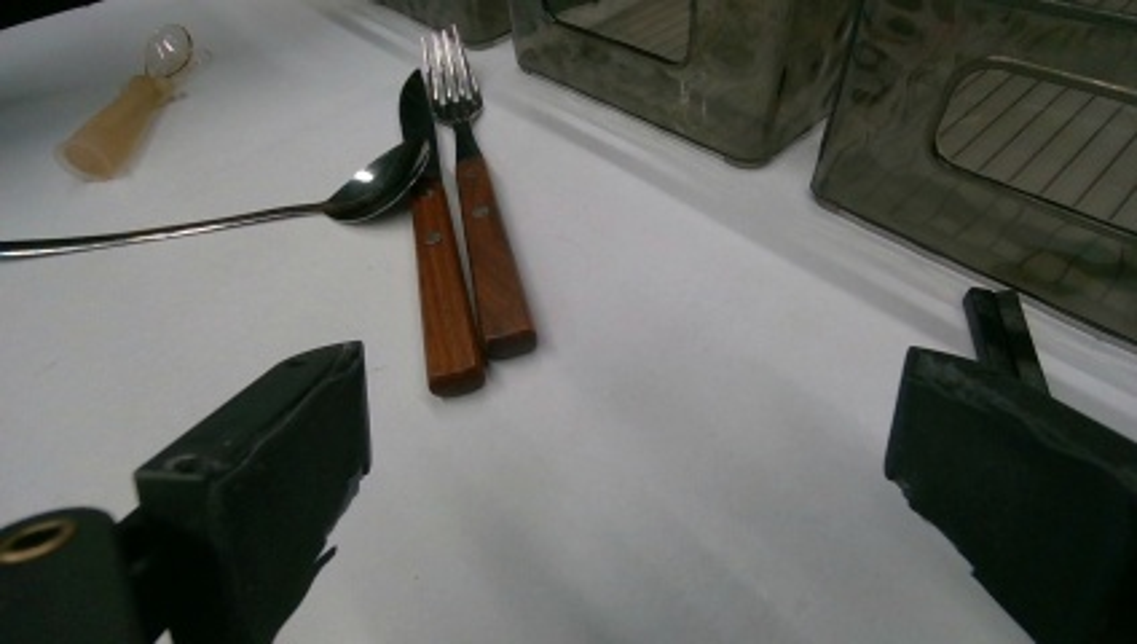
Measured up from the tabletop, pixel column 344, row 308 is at 0.0 cm.
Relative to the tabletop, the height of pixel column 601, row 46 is 2.9 cm.
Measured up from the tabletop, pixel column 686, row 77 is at 2.9 cm.
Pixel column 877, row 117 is 3.8 cm above the tabletop.
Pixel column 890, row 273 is 0.0 cm above the tabletop.
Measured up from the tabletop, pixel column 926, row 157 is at 3.1 cm.
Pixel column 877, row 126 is 3.5 cm above the tabletop.
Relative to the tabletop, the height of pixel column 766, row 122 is 1.9 cm.
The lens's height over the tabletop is 13.7 cm.
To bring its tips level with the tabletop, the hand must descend 4.8 cm.
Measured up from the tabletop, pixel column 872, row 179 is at 1.8 cm.
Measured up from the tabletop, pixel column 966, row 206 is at 2.1 cm.
